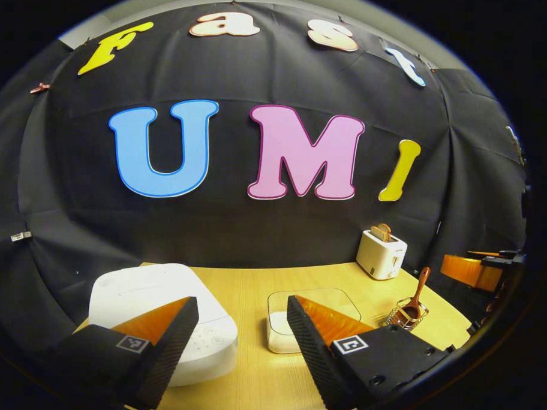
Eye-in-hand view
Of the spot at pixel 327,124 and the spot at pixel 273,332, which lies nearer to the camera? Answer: The spot at pixel 273,332
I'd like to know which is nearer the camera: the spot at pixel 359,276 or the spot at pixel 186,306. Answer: The spot at pixel 186,306
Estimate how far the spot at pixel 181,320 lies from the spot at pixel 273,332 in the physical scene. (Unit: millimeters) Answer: 296 mm
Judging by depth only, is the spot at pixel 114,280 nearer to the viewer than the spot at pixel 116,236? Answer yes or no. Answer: Yes
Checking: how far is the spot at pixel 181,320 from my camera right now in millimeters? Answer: 94 mm
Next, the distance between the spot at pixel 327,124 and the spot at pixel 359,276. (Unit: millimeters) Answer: 643 mm
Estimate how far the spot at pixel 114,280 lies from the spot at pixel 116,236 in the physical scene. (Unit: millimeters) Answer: 356 mm
